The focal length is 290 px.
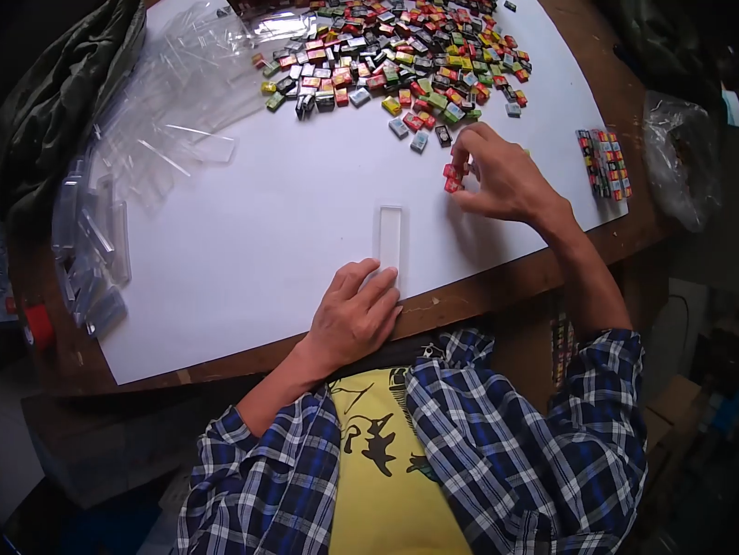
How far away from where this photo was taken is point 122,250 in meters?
0.34

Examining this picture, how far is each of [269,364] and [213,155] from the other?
0.32 metres

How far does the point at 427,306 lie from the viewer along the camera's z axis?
0.39 meters

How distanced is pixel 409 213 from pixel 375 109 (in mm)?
157

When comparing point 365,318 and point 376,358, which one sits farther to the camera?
point 376,358

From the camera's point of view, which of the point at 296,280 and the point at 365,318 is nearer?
the point at 365,318

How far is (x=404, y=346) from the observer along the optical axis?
1.272ft

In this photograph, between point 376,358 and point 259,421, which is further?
point 376,358

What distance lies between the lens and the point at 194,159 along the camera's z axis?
0.33 metres

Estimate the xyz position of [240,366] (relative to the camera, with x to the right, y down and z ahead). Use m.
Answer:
(-0.191, 0.132, 0.380)

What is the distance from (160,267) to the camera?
1.162ft

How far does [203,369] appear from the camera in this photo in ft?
1.24

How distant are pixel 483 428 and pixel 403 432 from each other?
7.5 centimetres

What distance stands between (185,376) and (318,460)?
0.32m

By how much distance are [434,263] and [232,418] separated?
0.34 metres

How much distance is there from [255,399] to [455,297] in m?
0.31

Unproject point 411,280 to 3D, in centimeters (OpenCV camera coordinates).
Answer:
(5.5, 0.3, 37.4)

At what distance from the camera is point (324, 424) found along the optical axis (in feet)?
0.78

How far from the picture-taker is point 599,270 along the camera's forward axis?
249mm

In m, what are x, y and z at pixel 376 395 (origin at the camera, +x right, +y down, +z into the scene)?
(0.008, 0.125, 0.285)

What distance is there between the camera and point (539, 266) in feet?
1.29
